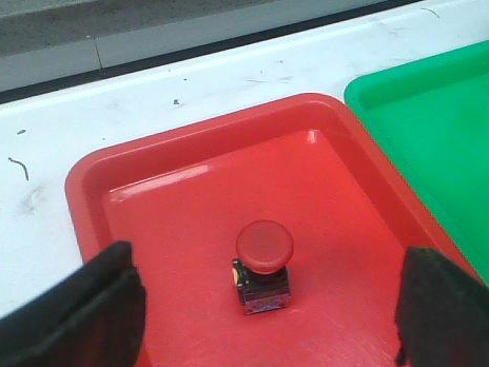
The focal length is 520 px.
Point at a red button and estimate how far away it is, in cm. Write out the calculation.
Location: (263, 240)
Edges: (246, 265), (284, 226)
Span in the image = √((284 - 246)² + (265 - 226)²) = 54 px
True span ≈ 3.6 cm
Depth = focal length × true span / span in the image = 520 × 3.6 / 54 = 34.7 cm
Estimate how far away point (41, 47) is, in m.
0.491
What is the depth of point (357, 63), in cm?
58.8
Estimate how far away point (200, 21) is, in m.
0.552
